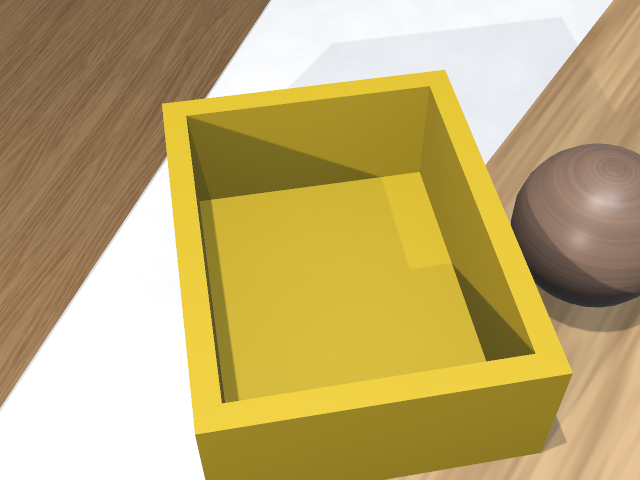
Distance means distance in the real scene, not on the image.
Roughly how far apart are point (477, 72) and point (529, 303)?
16.8 cm

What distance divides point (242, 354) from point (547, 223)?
10.8 centimetres

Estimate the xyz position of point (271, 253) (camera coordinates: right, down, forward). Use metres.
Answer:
(-0.018, 0.005, 0.325)

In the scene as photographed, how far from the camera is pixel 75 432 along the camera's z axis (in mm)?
283

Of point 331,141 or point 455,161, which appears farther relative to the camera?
point 331,141

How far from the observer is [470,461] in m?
0.273

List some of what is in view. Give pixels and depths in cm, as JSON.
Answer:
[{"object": "ball", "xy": [583, 225], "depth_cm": 27.6}]

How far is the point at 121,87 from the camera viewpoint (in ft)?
5.512

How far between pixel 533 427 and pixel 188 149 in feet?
0.462

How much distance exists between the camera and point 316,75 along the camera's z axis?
395 millimetres

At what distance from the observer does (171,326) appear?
0.309 m

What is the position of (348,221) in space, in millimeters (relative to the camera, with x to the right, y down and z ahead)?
(11, -7, 335)

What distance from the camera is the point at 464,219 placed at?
297mm

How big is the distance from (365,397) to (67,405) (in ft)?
0.354

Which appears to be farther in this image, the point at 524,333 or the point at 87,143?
the point at 87,143

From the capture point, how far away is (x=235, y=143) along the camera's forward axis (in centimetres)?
32.2

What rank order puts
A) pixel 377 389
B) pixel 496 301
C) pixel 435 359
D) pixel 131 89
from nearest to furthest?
pixel 377 389 → pixel 496 301 → pixel 435 359 → pixel 131 89

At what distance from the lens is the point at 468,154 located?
0.296m
